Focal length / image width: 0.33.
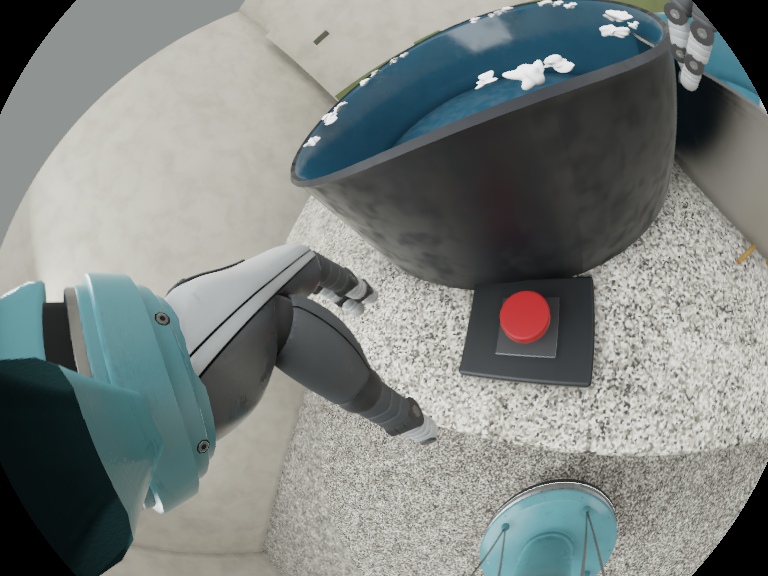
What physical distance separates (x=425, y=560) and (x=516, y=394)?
3.839ft

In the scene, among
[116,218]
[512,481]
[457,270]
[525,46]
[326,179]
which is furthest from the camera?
[116,218]

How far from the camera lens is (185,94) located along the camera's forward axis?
0.949m

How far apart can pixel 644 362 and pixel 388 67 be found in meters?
1.091

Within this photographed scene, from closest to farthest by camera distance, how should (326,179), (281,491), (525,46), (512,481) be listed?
(326,179)
(525,46)
(512,481)
(281,491)

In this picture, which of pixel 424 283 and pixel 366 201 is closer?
pixel 366 201

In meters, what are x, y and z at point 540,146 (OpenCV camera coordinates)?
(0.136, -0.123, 0.167)

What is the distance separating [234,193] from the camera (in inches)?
52.63

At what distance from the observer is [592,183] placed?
18.6 cm

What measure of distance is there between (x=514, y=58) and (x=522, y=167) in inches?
34.70

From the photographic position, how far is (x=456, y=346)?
1.330 feet

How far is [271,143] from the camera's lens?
1504mm

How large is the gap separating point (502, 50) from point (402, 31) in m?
1.122

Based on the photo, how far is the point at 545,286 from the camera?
32.7cm

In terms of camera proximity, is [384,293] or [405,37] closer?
[384,293]

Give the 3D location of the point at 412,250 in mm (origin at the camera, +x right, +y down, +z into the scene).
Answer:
(44, -58, 390)

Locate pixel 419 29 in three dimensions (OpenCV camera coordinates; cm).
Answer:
(24.2, -176.2, 107.6)

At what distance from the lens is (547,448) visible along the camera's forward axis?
0.243 metres

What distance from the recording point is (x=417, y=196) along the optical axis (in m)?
0.262

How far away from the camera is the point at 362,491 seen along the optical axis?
106.2 cm

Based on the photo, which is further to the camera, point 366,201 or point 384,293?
point 384,293

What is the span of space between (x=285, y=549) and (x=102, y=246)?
2304 millimetres

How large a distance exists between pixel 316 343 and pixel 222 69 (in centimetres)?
224.3
